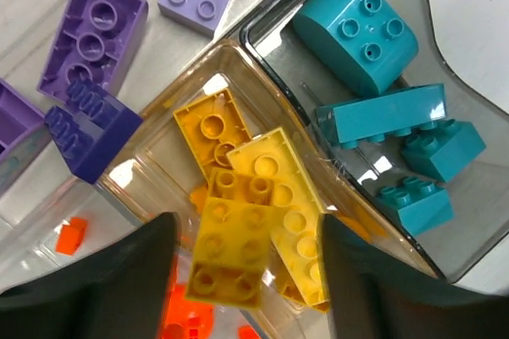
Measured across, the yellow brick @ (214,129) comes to 0.03 metres.
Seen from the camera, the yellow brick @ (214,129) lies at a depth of 0.20 metres.
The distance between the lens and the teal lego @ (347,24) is 0.18 metres.
